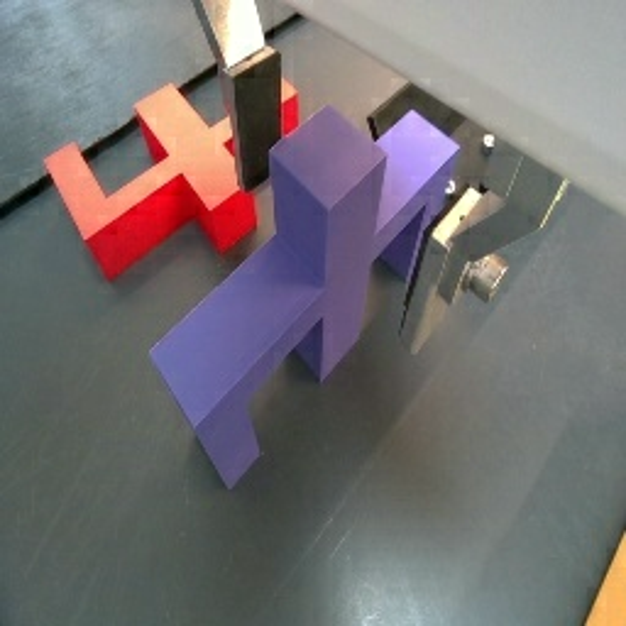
Of the two, pixel (x=289, y=167) and pixel (x=284, y=77), which is closest to the camera?
pixel (x=289, y=167)
How much is the distance from pixel (x=284, y=77) to pixel (x=602, y=460)? Give it in centimeters. Digits only.
29.6
Could you estimate how far pixel (x=443, y=382) is from the camera? Give it in centimeters. Digits only.
20.7
Can you tell me whether pixel (x=213, y=103) or pixel (x=152, y=333) is closer to the camera?
pixel (x=152, y=333)
How much distance separates the camera from pixel (x=602, y=460)? Give it in centimeters. Digits only.
18.9
Estimate how far pixel (x=522, y=473) lies from pixel (x=213, y=103) in the physical scene. Give it in centimeters. Digits only.
28.7
From pixel (x=443, y=382), how far is pixel (x=289, y=167)? Give it in centimeters. Digits only.
12.8
